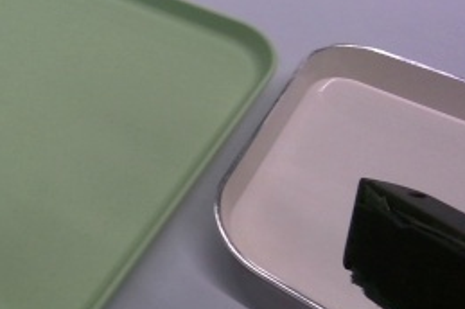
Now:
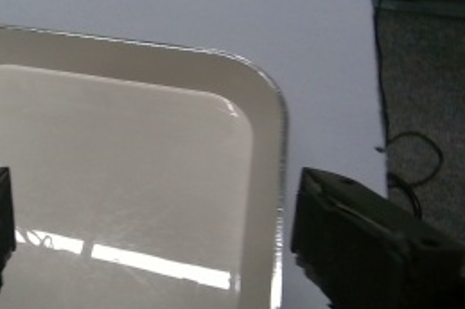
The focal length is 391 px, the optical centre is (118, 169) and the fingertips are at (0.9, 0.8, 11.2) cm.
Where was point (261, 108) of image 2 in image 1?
out of view
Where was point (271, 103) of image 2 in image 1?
out of view
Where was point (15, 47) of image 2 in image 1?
[363, 66]
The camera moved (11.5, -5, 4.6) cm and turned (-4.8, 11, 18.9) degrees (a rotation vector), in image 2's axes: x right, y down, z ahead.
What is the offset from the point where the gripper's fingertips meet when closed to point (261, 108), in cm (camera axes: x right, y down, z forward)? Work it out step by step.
Same point in image 1: out of view, so can't triangulate
Estimated depth ≈ 15.9 cm
Right of the camera = (x - centre x) × depth / focal length = (261 - 118) × 15.9 / 391 = 5.8 cm
Down from the camera = (y - centre y) × depth / focal length = (108 - 169) × 15.9 / 391 = -2.5 cm
Offset = (right, down, depth) - fingertips = (5.8, -2.5, 15.9) - (0.9, 0.8, 11.2) = (4.9, -3.3, 4.7) cm
Between the fingers? no
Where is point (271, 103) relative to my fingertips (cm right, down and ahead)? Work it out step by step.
Same point in image 1: out of view, so can't triangulate
Estimated depth ≈ 15.4 cm
Right of the camera = (x - centre x) × depth / focal length = (271 - 118) × 15.4 / 391 = 6.0 cm
Down from the camera = (y - centre y) × depth / focal length = (103 - 169) × 15.4 / 391 = -2.6 cm
Offset = (right, down, depth) - fingertips = (6.0, -2.6, 15.4) - (0.9, 0.8, 11.2) = (5.1, -3.4, 4.2) cm
Between the fingers? no
